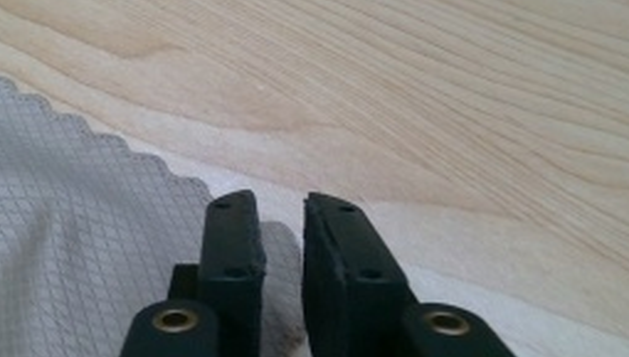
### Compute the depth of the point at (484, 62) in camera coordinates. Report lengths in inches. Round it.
I'd say 7 inches.

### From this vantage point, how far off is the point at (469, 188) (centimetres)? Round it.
The point at (469, 188) sits about 15 centimetres away.

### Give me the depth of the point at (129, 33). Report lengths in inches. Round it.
The depth is 7 inches.

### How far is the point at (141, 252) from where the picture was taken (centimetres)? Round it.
Roughly 12 centimetres.

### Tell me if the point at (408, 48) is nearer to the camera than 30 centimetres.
yes

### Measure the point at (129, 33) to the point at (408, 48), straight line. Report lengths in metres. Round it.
Close to 0.09 metres.

